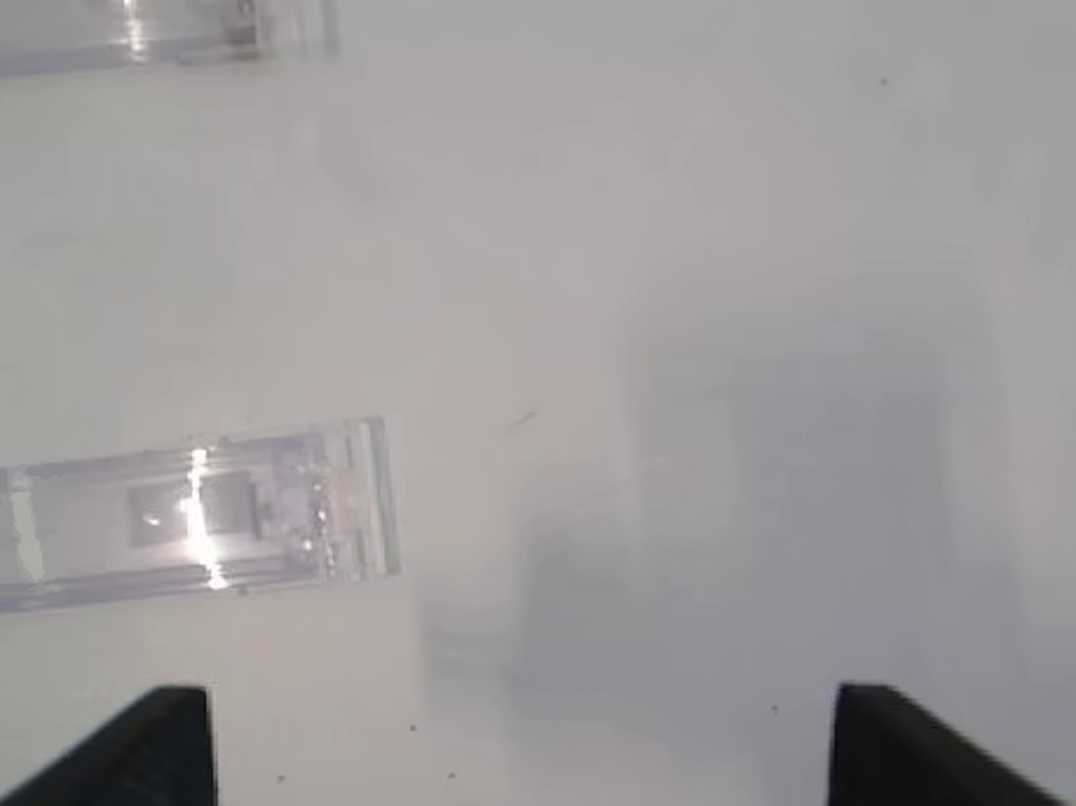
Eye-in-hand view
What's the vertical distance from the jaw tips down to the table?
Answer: I'd estimate 15 centimetres.
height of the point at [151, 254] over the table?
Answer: It's 0 centimetres up.
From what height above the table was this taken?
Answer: It's 28 centimetres up.
